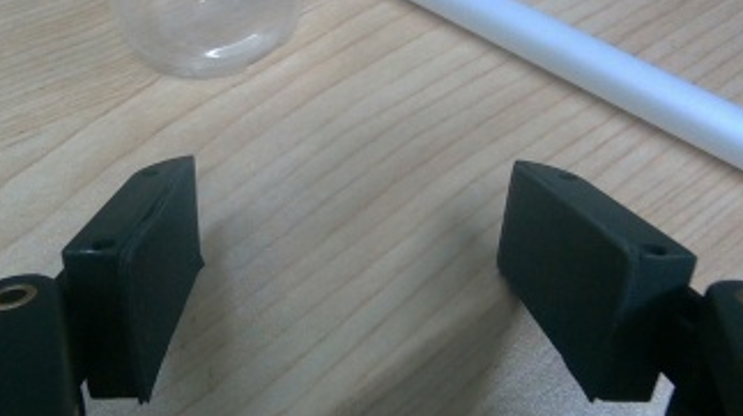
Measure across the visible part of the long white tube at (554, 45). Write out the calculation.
Physical size ≈ 1.2 cm
Edge pixels: (543, 68), (566, 23)
Apparent size = sqrt((566 - 543)^2 + (68 - 23)^2) = 51 px
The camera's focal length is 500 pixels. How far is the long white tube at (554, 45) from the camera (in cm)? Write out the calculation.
Depth = focal length * physical size / apparent size = 500 * 1.2 / 51 = 11.8 cm
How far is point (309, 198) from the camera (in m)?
0.112
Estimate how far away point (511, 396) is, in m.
0.093
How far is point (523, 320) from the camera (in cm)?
9.9
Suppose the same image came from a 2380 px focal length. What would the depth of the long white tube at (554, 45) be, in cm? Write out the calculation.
Depth = focal length * physical size / apparent size = 2380 * 1.2 / 51 = 56.0 cm
